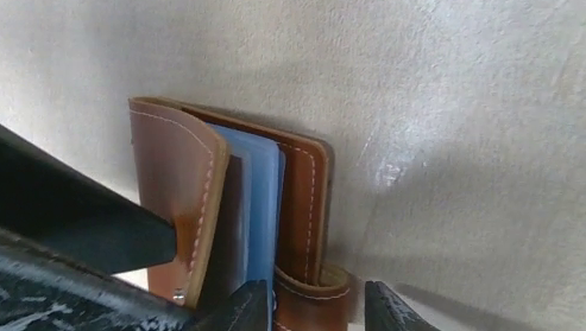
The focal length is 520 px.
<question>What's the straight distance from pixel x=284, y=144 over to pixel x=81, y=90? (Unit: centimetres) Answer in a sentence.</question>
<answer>Measured in 3D, the distance from pixel x=284, y=144 to pixel x=81, y=90 is 10.2cm.</answer>
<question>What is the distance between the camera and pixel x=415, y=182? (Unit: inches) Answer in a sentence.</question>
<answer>The depth of pixel x=415, y=182 is 5.5in.</answer>
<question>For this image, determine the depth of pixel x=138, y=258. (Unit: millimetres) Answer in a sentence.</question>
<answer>Looking through the camera, pixel x=138, y=258 is about 172mm away.</answer>
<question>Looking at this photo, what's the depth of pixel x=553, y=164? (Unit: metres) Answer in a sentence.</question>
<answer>Measured from the camera, pixel x=553, y=164 is 0.119m away.</answer>
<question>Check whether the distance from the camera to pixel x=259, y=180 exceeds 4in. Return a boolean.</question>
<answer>true</answer>
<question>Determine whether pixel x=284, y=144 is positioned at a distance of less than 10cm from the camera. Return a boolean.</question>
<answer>false</answer>
